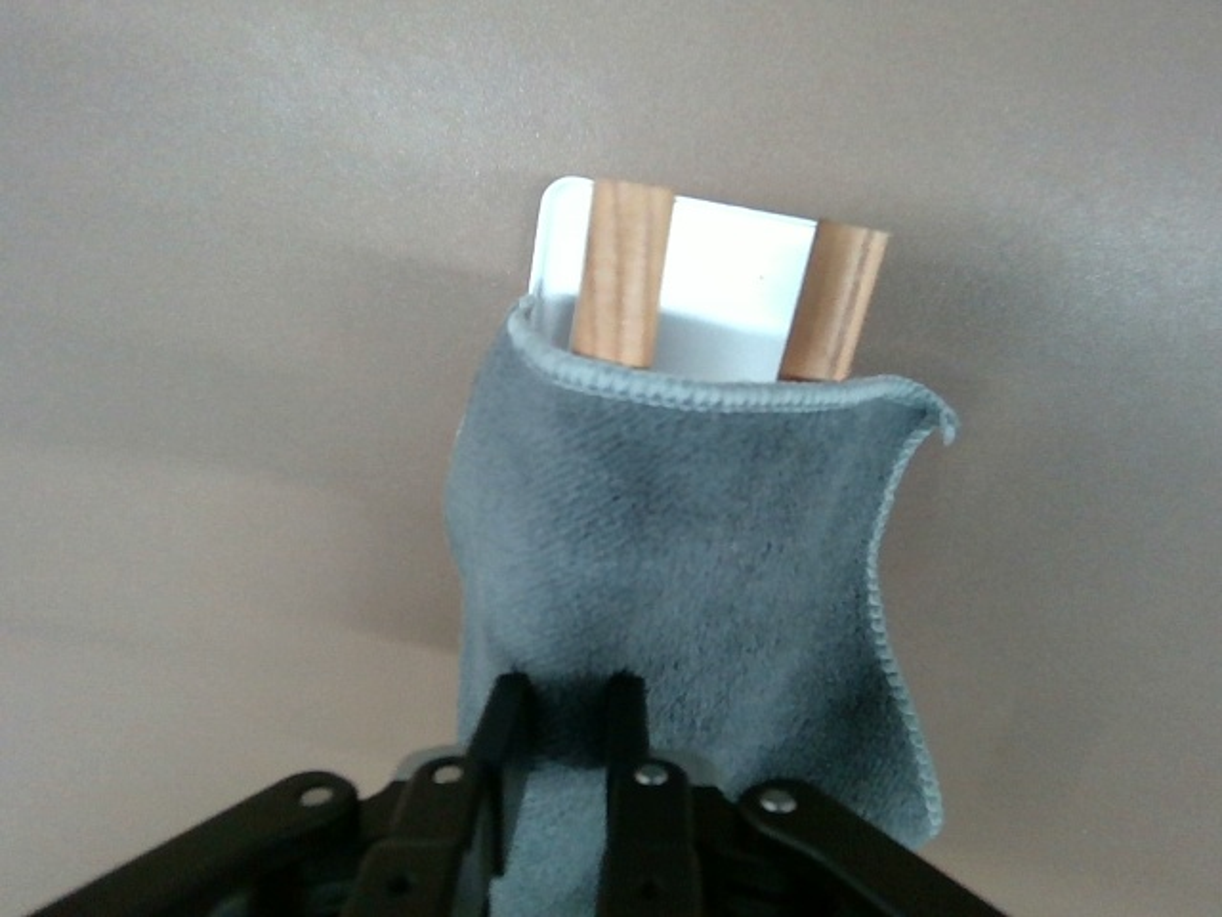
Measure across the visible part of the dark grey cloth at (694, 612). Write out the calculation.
Physical size ≈ 10.6 cm
Edges: (464, 604), (882, 619)
Apparent size = √((882 − 464)² + (619 − 604)²) = 418 px
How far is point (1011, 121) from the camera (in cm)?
23.3
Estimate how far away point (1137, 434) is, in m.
0.26
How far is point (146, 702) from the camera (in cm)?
33.1
